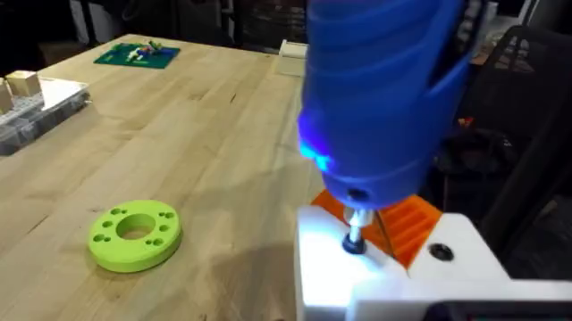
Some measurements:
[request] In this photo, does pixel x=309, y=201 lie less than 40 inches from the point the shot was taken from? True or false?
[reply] True.
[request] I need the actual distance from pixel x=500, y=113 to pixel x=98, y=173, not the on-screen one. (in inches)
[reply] 45.1
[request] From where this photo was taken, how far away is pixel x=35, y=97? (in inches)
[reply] 19.0
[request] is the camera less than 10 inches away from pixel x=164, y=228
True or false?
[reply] False.
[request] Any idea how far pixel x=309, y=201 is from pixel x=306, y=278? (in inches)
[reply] 13.2
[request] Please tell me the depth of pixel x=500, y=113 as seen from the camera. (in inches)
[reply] 41.4
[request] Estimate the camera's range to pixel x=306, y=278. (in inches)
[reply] 3.2
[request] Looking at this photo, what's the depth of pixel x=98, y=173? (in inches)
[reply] 16.5
